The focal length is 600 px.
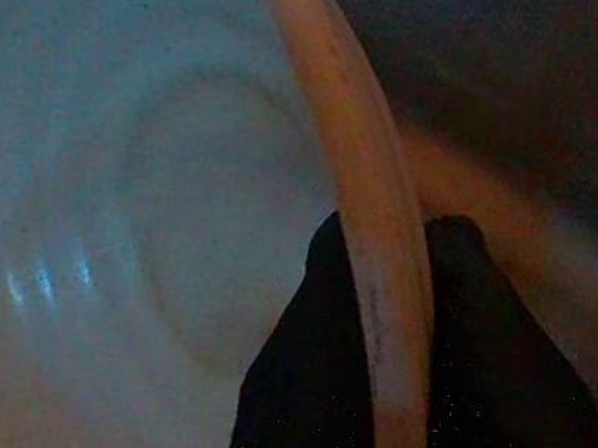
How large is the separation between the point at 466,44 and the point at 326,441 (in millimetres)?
265

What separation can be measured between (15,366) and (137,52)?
0.317 feet

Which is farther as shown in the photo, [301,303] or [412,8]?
[412,8]

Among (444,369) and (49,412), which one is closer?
(444,369)

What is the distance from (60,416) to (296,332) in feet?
0.400

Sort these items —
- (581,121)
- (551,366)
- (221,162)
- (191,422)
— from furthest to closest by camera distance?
(581,121) → (191,422) → (221,162) → (551,366)

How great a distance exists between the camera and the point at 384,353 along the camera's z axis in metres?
0.060

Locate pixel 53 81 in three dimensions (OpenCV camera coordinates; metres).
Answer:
(-0.053, -0.031, 0.132)

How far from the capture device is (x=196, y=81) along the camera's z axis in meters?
0.119

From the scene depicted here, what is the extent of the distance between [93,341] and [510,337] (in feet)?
0.413

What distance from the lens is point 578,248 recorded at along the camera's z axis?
31.2 centimetres

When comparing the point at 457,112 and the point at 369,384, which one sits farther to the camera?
the point at 457,112

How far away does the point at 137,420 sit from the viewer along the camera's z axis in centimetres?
15.7

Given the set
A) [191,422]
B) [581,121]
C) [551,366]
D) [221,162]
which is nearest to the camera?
[551,366]

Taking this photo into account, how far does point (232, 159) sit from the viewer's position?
4.88 inches

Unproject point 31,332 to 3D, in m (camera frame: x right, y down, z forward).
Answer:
(-0.071, 0.029, 0.165)

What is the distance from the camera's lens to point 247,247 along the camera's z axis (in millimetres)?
131

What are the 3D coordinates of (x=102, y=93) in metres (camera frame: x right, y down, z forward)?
(-0.042, -0.028, 0.129)

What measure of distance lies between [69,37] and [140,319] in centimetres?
7.0

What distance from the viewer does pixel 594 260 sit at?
31.0 cm

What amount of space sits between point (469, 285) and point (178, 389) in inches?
4.11

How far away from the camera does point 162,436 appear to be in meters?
0.155

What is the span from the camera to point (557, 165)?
11.80 inches
